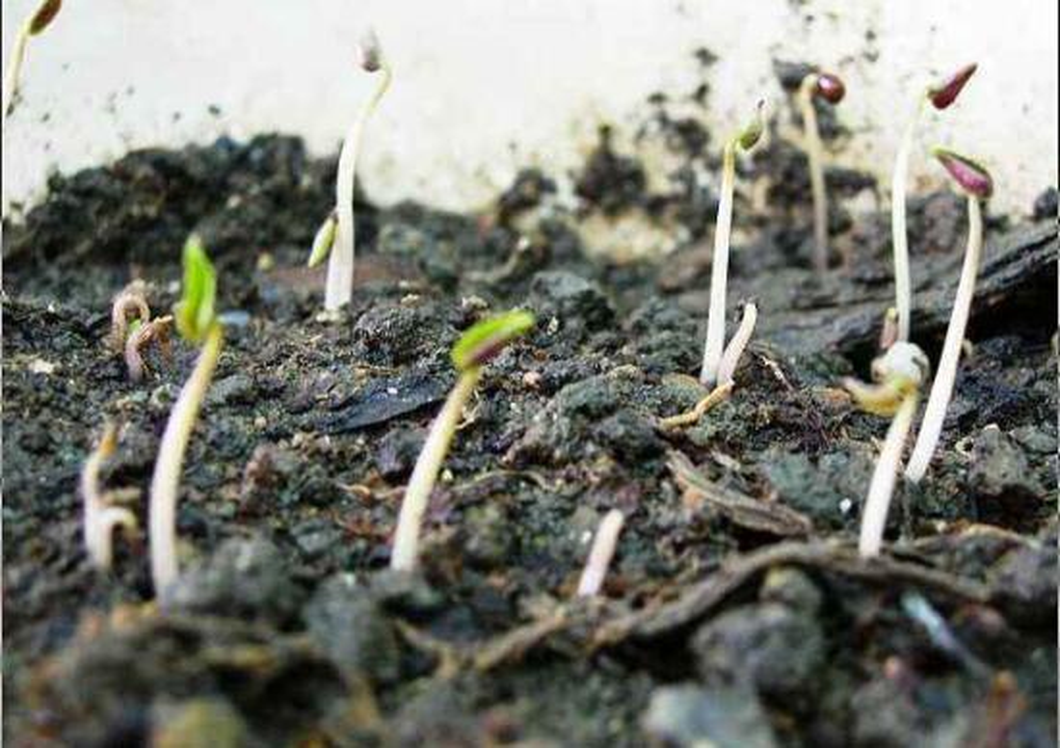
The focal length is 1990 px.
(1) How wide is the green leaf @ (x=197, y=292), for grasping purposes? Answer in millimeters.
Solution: It measures about 3 millimeters.
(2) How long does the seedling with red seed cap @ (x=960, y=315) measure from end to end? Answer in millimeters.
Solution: It measures roughly 37 millimeters.
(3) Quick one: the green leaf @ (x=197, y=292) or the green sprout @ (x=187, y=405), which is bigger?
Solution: Looks like the green sprout.
